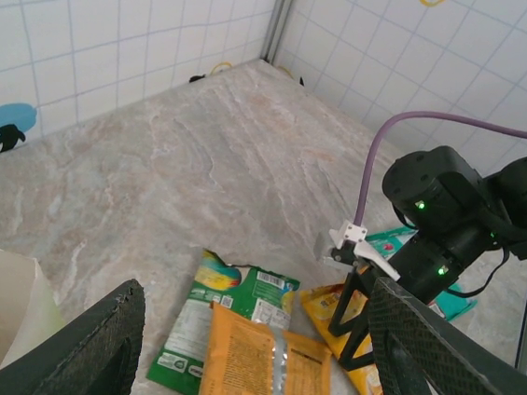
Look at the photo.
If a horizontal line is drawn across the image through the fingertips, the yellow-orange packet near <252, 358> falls below it.
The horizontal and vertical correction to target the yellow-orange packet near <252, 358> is 2 mm left and 254 mm down.
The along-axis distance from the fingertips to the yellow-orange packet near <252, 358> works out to 164 mm.
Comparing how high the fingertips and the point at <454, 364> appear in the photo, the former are higher.
